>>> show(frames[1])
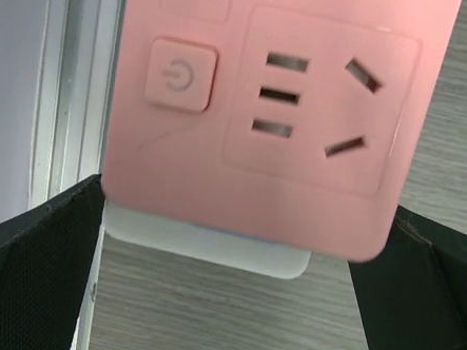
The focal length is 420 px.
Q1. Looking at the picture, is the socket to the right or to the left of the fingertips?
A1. Right

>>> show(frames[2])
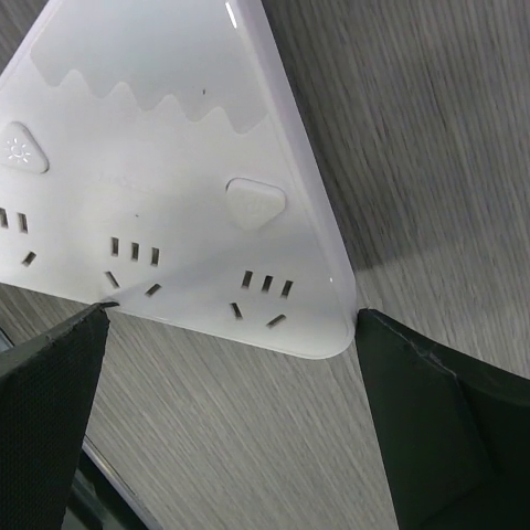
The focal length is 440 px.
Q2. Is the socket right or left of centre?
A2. Left

